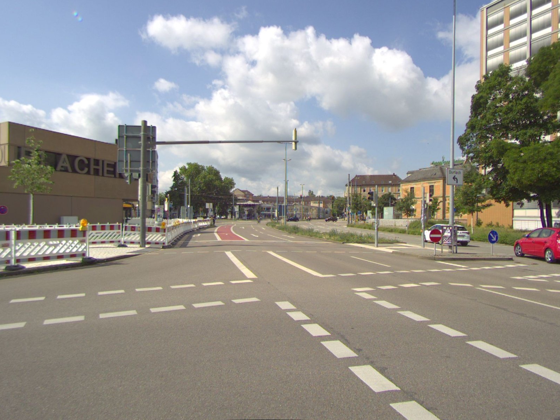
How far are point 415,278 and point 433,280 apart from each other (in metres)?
0.49

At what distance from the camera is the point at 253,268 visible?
31.9 ft

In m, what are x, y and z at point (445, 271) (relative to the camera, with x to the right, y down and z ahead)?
(4.84, 1.73, 10.25)

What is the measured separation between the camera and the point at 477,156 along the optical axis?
121ft

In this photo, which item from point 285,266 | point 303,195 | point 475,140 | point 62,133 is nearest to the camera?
point 285,266

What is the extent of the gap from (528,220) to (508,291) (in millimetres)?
46586

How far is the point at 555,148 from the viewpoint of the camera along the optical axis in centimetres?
2835

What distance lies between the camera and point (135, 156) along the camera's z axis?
17.5m

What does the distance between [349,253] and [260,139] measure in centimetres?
788

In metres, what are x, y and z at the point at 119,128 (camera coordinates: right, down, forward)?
(-8.22, -3.98, 17.40)

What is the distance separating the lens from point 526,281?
29.7 ft

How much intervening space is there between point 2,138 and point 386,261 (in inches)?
1019

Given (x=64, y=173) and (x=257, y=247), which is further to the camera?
(x=64, y=173)

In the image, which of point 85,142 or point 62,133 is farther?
point 85,142

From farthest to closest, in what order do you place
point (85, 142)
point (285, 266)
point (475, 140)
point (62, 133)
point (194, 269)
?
1. point (475, 140)
2. point (85, 142)
3. point (62, 133)
4. point (285, 266)
5. point (194, 269)

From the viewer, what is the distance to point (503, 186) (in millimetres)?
33821

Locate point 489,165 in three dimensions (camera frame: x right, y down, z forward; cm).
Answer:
(2110, -431, 3556)

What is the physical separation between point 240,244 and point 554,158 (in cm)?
2711

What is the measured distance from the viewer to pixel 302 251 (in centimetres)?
1479

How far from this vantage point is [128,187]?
31830 millimetres

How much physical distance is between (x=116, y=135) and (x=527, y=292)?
17729mm

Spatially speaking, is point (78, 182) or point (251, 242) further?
point (78, 182)

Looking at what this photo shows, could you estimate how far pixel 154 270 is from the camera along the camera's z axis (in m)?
9.14
